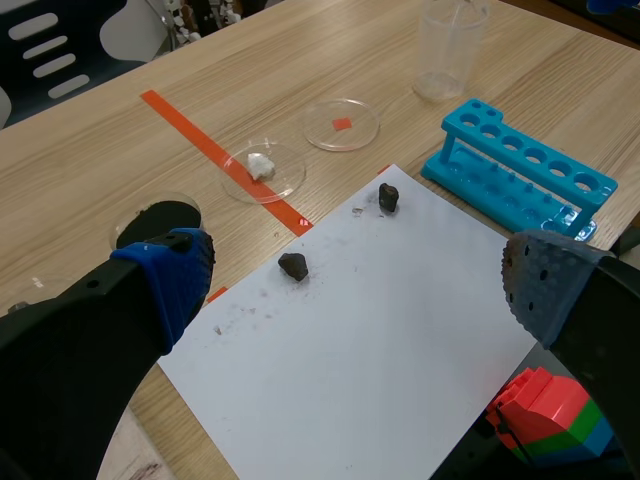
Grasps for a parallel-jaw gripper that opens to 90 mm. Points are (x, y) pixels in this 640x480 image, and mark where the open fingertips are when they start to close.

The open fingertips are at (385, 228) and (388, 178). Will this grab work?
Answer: Yes

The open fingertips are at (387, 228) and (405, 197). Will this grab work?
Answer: No

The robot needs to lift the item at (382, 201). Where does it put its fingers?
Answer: [[366, 198], [408, 204]]

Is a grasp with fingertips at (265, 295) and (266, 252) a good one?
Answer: No

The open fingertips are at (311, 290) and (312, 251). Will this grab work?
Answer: No

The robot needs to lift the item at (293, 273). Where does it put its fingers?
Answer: [[292, 290], [295, 251]]

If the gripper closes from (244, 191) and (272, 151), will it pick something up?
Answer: Yes

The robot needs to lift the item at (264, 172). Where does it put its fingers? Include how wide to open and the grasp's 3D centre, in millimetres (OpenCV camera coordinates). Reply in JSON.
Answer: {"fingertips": [[239, 172], [283, 164]], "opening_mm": 48, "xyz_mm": [-67, -85, 425]}

